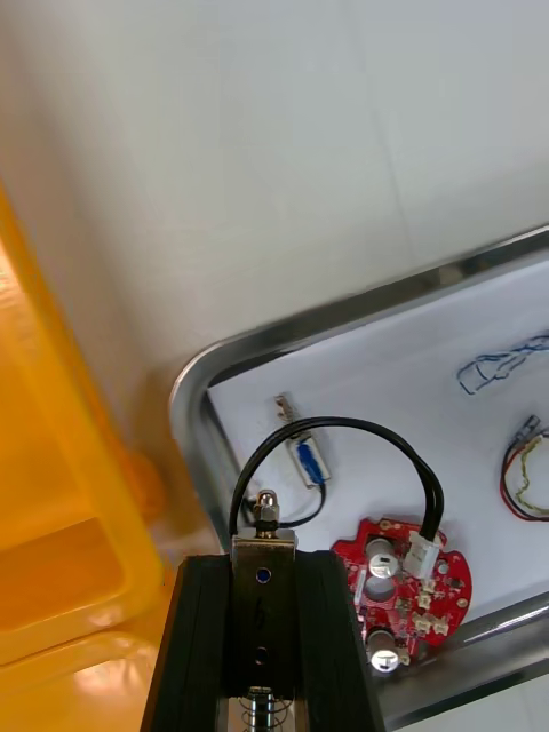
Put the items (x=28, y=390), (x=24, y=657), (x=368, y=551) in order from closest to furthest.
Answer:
(x=24, y=657) < (x=28, y=390) < (x=368, y=551)

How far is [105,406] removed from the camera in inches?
9.49

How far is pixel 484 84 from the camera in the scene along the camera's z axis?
224mm

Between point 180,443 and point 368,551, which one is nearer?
point 180,443

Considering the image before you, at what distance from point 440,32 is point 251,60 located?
95 millimetres

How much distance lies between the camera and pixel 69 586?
0.205 metres

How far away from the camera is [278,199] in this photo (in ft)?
0.743

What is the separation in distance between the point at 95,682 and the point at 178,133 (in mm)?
258

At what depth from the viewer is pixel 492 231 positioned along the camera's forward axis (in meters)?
0.240

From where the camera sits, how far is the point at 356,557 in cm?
26.5

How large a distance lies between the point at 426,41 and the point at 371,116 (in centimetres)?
4.4

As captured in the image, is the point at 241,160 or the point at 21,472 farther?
the point at 21,472

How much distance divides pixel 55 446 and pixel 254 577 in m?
0.186

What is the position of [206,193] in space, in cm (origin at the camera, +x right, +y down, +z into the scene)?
(-2.8, -8.0, 22.3)

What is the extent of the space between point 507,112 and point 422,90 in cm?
4.7

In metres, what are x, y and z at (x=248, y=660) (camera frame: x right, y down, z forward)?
(-0.003, 0.061, 0.088)

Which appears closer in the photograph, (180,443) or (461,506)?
(180,443)

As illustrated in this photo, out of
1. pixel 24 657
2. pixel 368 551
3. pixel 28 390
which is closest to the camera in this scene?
pixel 24 657

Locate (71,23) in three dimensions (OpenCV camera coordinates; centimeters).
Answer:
(-8.8, -15.1, 20.2)

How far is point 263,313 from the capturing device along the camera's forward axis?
23.8cm

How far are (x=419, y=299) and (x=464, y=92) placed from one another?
0.362ft

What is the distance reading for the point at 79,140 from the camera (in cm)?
21.3

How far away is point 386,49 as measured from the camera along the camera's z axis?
8.55 inches
